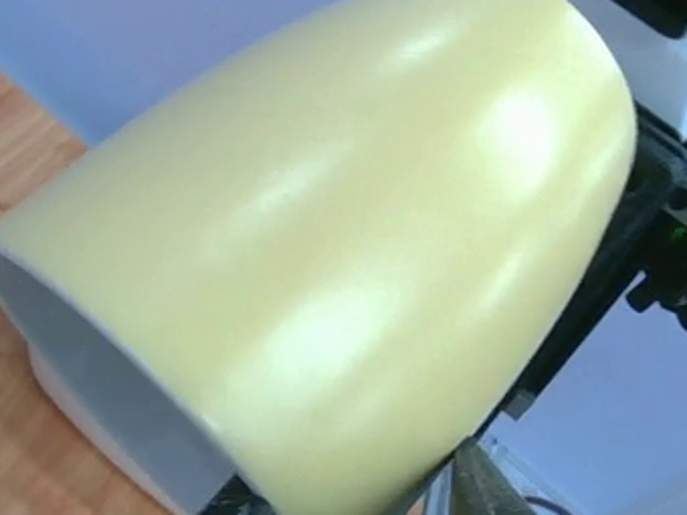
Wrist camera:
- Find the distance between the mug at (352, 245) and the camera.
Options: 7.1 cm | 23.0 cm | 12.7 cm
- 12.7 cm
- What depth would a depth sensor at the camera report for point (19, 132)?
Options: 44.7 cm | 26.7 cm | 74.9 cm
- 74.9 cm
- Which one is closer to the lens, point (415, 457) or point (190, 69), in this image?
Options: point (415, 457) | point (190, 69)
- point (415, 457)
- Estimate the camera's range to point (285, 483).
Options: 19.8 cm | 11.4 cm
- 11.4 cm
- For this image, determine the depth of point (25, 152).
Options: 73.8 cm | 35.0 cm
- 73.8 cm
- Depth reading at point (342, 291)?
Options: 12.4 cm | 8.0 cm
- 12.4 cm
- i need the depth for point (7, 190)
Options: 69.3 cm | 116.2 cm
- 69.3 cm
